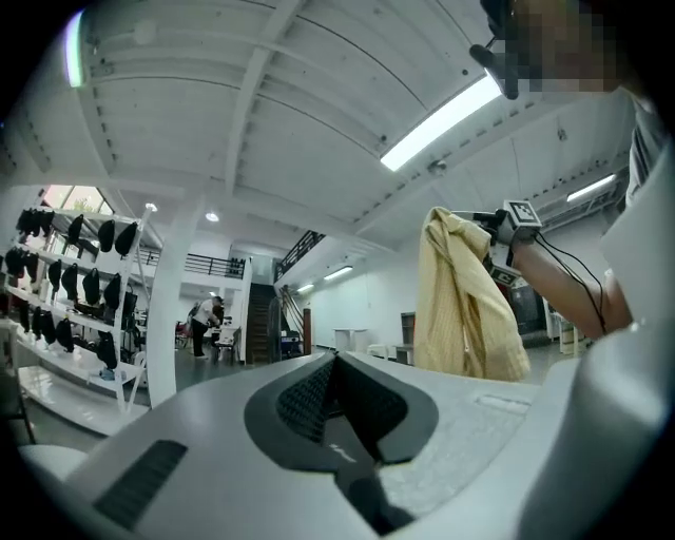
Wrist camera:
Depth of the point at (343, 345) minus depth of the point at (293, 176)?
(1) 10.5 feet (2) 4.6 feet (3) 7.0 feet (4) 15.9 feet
(3)
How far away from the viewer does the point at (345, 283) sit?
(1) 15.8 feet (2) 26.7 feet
(1)
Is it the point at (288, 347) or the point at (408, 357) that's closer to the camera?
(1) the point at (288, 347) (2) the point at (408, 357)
(1)
